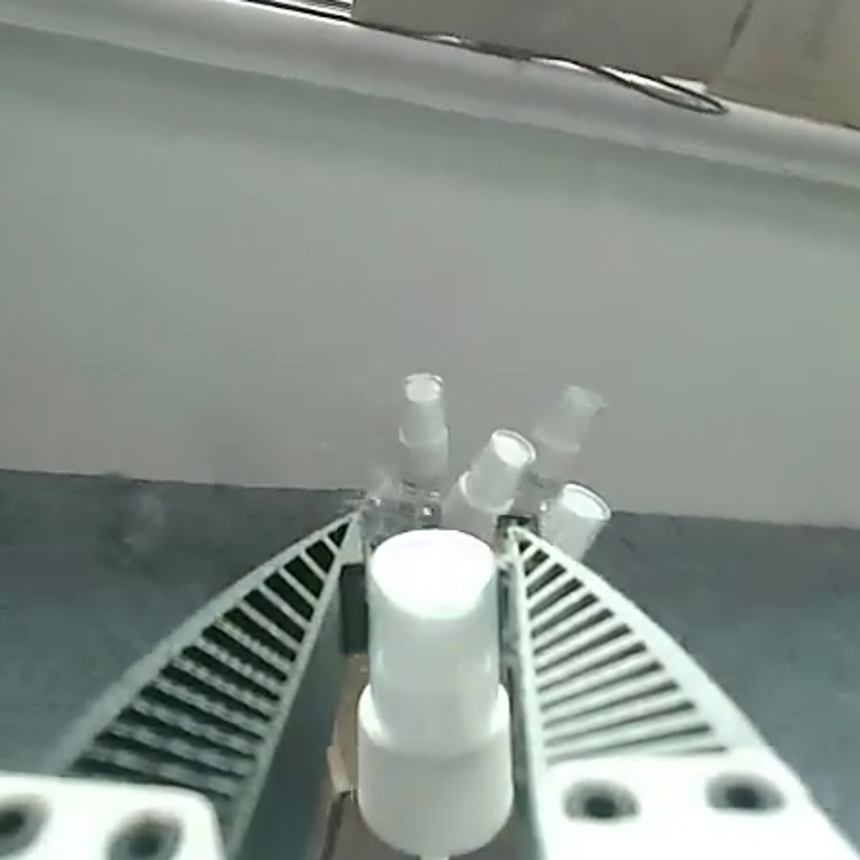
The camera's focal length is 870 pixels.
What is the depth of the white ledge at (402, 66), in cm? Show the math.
Actual size ~ 2.5 cm
Endpoints: (396, 98), (408, 39)
Size in the image = sqrt((408 - 396)**2 + (98 - 39)**2) = 60 px
Distance = focal length * actual size / size in the image = 870 * 2.5 / 60 = 36.2 cm
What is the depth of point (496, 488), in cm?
30.9
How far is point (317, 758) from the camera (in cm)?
10.3
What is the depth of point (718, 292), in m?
0.512
